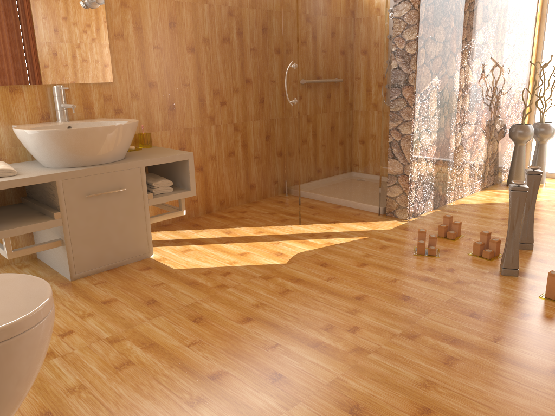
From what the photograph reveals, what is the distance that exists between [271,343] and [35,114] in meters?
1.88

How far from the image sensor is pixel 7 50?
2.53 meters

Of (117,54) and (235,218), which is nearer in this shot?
(117,54)

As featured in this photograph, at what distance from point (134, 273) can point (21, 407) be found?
3.50 feet

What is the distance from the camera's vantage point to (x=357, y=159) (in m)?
4.76

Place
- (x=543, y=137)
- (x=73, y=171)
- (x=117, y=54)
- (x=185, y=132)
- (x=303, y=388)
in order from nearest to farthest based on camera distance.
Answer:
(x=303, y=388) → (x=73, y=171) → (x=117, y=54) → (x=185, y=132) → (x=543, y=137)

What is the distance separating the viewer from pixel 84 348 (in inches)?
73.6

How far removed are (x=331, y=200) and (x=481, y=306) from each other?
1.87 meters

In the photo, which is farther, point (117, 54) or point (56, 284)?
point (117, 54)

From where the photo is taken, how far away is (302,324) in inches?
78.8

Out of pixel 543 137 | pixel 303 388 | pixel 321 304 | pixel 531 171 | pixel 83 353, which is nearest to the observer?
pixel 303 388

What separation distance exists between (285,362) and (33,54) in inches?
84.2

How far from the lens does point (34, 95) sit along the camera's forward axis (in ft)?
8.76

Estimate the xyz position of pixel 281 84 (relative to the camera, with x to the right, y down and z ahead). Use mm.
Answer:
(33, -1015, 3958)

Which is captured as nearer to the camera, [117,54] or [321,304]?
[321,304]

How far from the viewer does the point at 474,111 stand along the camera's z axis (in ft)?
12.2

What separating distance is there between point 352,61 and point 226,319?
324 centimetres

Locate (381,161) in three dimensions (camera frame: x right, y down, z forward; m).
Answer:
(0.73, -0.33, 3.38)

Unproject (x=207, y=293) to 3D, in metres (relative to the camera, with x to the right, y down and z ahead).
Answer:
(-0.34, 0.41, 2.31)

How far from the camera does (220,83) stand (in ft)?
11.6

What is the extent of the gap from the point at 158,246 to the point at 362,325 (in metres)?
1.49

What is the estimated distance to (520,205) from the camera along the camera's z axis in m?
2.33

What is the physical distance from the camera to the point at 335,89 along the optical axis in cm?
444
